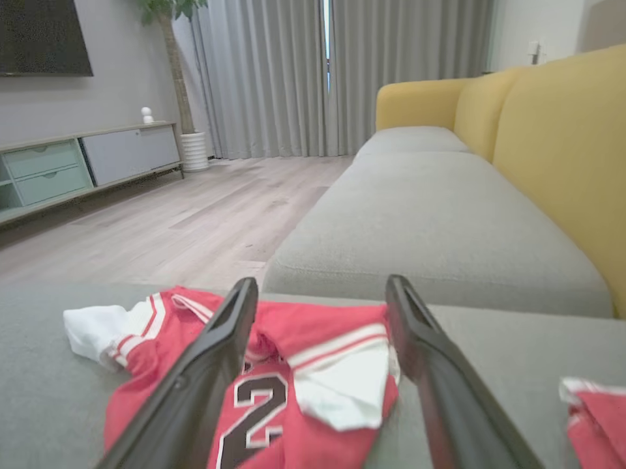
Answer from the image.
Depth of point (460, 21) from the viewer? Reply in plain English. The camera is 292.1 centimeters from point (460, 21).
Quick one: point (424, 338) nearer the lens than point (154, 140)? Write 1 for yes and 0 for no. 1
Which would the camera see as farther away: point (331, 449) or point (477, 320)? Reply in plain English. Point (477, 320) is the more distant one.
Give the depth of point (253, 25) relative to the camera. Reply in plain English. Estimated at 338.1 centimeters.
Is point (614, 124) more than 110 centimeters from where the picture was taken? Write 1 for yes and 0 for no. 0
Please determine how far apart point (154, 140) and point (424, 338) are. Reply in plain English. It comes to 295.8 centimeters.
